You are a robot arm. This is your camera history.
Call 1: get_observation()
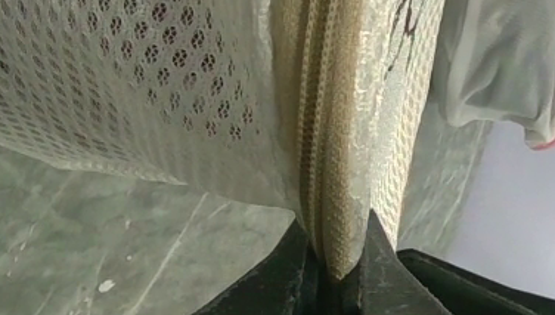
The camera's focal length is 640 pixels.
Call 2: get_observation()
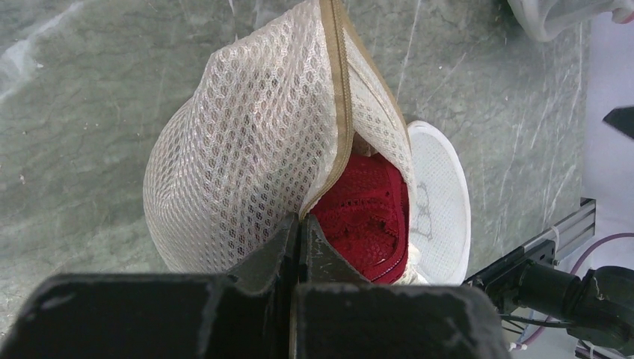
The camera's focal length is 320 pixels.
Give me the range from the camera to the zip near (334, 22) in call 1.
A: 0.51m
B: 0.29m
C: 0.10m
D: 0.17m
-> C
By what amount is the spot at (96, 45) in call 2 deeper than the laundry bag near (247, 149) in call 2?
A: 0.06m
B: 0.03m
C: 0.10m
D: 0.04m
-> D
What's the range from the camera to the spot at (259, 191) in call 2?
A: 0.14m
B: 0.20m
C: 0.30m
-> A
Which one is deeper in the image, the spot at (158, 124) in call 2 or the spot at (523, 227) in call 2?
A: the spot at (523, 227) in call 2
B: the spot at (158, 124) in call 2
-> A
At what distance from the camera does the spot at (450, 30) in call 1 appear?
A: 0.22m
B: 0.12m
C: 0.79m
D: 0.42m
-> D
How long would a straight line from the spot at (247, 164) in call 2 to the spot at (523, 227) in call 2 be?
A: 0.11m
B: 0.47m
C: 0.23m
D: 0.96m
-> B
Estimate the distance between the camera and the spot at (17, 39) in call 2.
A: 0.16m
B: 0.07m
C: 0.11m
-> A
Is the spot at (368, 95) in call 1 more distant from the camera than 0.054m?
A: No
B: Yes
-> B
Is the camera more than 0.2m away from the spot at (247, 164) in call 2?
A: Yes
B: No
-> B
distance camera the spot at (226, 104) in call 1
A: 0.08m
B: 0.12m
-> B
